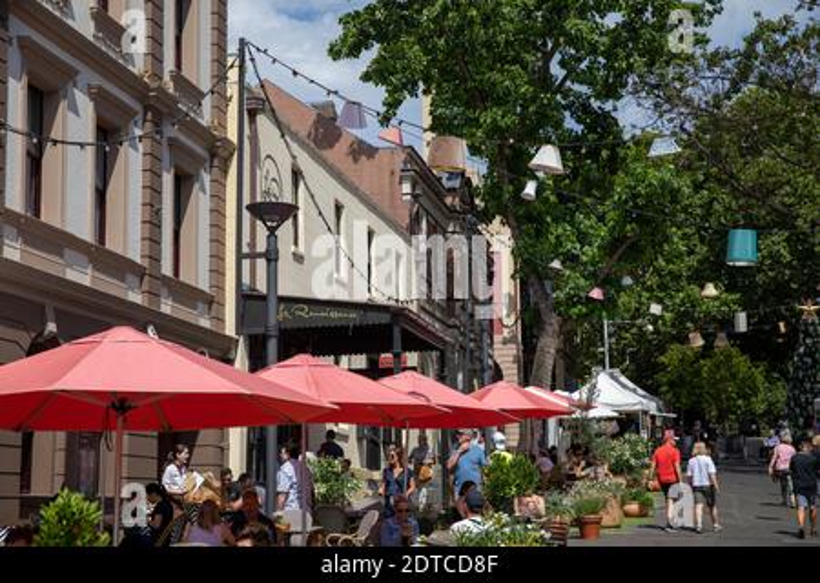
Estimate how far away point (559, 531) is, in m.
14.672
